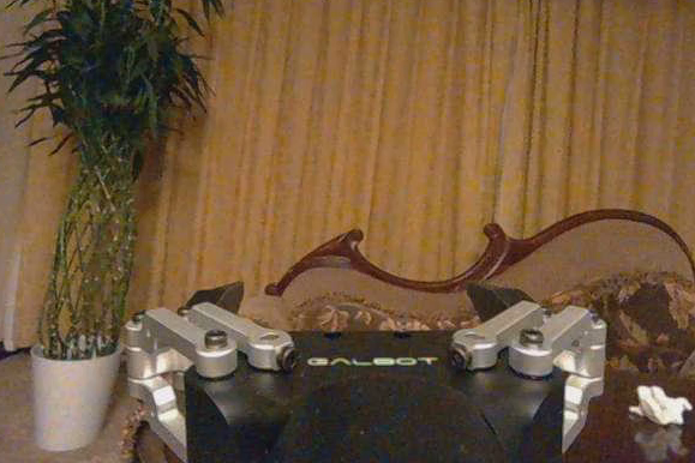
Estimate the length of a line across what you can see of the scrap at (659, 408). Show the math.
Physical size ≈ 3.5 cm
Edges: (654, 423), (665, 395)
Apparent size = √((665 − 654)² + (423 − 395)²) = 30 px
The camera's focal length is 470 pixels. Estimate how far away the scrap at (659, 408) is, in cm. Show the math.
Depth = focal length × physical size ÷ apparent size = 470 × 3.5 ÷ 30 = 54.8 cm
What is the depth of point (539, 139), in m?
2.383
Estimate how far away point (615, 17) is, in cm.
240.5
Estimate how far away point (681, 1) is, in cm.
239.6
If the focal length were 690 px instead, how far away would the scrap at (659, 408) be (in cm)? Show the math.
Depth = focal length × physical size ÷ apparent size = 690 × 3.5 ÷ 30 = 80.5 cm
